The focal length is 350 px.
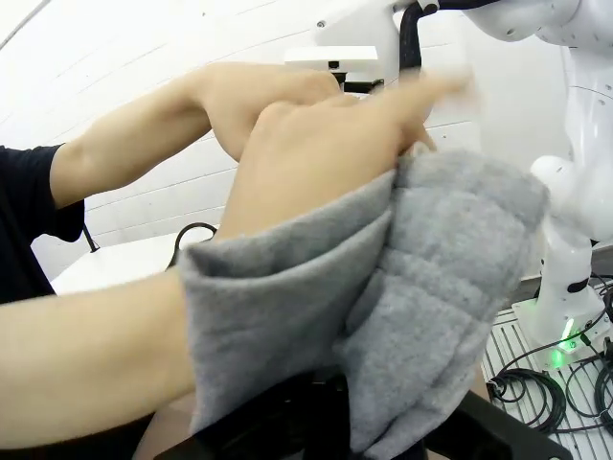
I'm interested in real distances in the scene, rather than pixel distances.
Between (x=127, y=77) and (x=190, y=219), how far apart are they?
0.90m

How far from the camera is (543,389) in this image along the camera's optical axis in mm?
516

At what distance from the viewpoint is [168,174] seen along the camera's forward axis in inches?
71.65

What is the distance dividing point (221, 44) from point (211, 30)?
0.10m

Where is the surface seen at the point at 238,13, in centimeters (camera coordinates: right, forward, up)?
(-32.9, 143.6, 107.8)

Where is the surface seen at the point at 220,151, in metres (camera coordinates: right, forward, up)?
(-0.436, 1.720, 0.427)

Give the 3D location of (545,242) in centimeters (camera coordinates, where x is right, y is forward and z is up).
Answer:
(46.0, 55.3, -1.6)

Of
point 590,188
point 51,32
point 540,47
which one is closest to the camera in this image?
point 590,188

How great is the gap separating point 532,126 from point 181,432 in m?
1.83

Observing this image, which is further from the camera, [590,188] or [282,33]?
[282,33]

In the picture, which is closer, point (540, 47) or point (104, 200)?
point (540, 47)

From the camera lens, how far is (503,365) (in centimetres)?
60.6

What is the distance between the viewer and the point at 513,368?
58.0 centimetres

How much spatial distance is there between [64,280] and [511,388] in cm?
173.7

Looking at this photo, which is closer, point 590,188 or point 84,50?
point 590,188

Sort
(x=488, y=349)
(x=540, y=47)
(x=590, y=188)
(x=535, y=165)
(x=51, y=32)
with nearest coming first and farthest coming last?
1. (x=590, y=188)
2. (x=535, y=165)
3. (x=488, y=349)
4. (x=540, y=47)
5. (x=51, y=32)

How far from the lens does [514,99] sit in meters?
1.37

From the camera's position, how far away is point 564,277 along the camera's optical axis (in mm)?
522

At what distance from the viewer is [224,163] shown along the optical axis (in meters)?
1.74

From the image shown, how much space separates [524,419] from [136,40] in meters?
2.17

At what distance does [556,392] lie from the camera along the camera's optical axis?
19.41 inches

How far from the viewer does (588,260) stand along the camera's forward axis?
1.629 ft

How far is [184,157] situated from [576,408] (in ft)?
6.25
